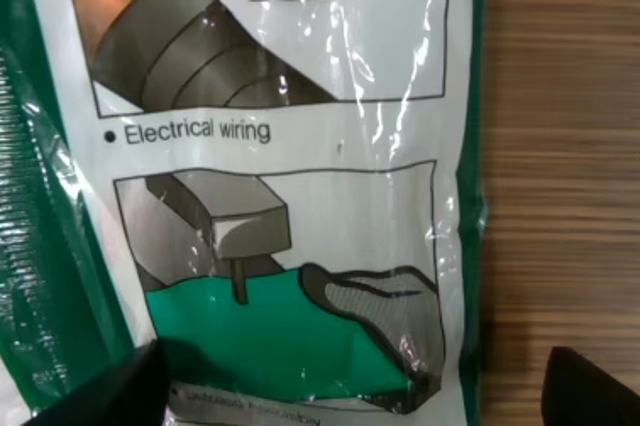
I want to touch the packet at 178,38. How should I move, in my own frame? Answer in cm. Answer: Left: 2.4 cm, up: 5.6 cm, forward: 0.4 cm.
